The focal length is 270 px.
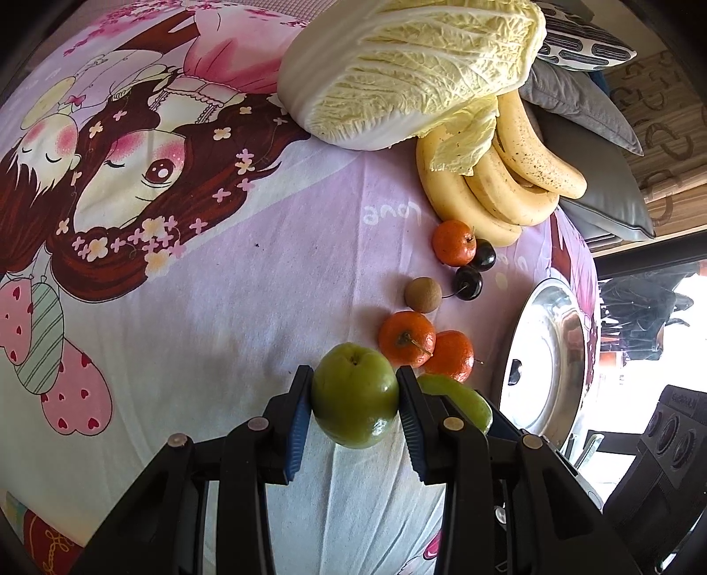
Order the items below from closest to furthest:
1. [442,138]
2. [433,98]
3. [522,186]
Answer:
[433,98] < [442,138] < [522,186]

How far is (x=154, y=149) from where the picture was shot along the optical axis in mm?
122

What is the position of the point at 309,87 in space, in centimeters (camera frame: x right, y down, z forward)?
(-2.5, -12.4, 11.7)

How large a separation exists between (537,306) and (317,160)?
276 mm

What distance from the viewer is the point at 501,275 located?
0.787ft

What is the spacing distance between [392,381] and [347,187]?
135 millimetres

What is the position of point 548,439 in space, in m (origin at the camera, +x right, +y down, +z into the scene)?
(0.260, 0.180, 0.257)

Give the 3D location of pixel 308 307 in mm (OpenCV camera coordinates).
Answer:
(-26, 2, 159)

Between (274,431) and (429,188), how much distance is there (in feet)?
0.62

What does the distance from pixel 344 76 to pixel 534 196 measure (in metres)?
0.19

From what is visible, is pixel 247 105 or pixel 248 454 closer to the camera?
pixel 248 454

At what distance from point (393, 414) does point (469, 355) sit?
0.305 ft

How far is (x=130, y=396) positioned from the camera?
0.356 ft

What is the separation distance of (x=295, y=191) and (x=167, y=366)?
13.2cm

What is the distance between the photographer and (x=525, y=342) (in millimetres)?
251

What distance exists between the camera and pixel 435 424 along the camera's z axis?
0.08 meters

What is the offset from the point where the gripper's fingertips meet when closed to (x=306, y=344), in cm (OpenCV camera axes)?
(-2.7, -1.1, 2.6)

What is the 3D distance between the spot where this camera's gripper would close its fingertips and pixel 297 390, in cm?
3.8

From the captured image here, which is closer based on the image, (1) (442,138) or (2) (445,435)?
(2) (445,435)

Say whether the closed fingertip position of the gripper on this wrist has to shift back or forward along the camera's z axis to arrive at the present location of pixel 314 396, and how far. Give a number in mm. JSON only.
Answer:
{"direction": "back", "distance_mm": 25}

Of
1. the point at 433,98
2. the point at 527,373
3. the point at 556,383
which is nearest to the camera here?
the point at 433,98

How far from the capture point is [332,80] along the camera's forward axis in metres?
0.11

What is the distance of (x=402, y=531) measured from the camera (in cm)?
16.5

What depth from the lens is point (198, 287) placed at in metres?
0.13

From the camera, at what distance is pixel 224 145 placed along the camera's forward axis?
0.14 meters

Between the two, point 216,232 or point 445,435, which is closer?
point 445,435

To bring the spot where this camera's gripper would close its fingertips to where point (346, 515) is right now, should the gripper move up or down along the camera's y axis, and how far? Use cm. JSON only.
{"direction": "down", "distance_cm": 11.6}
